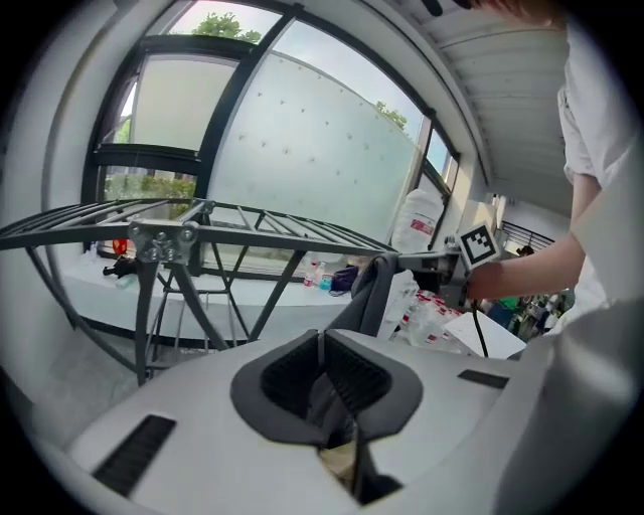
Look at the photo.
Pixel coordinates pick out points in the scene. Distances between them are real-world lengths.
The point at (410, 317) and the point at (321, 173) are 1664 millimetres apart.
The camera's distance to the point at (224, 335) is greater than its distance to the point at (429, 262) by 544 millimetres.
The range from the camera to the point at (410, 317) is 1481 millimetres.
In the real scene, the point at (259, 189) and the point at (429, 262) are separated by 986 millimetres, point to point.
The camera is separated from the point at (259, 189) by 889 millimetres.
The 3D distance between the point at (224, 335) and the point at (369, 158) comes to 1682 millimetres.
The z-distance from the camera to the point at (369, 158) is 1113 millimetres.
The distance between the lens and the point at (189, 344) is 689 millimetres.
